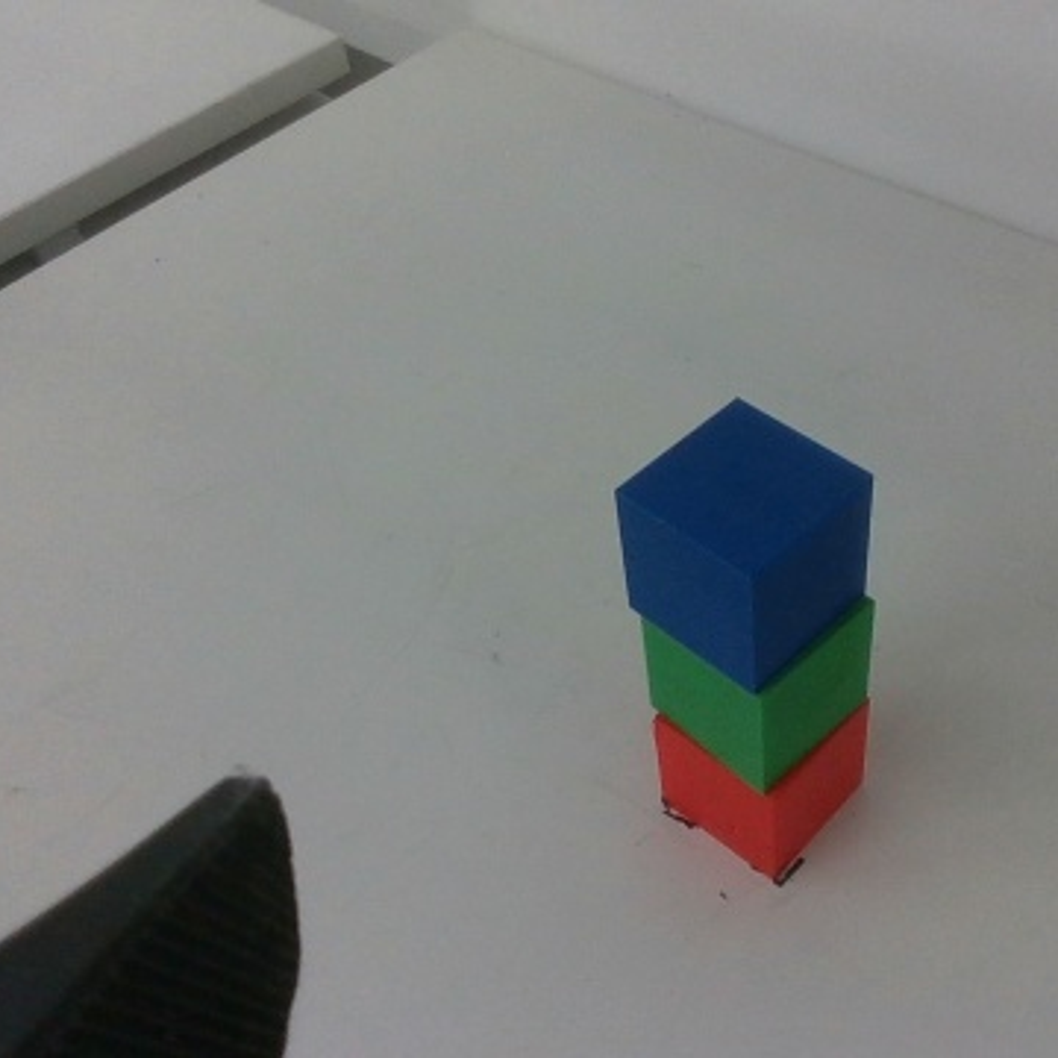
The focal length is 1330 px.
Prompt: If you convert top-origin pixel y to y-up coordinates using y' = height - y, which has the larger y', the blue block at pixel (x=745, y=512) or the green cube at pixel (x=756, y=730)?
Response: The blue block

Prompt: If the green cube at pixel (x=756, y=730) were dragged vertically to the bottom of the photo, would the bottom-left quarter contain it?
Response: No

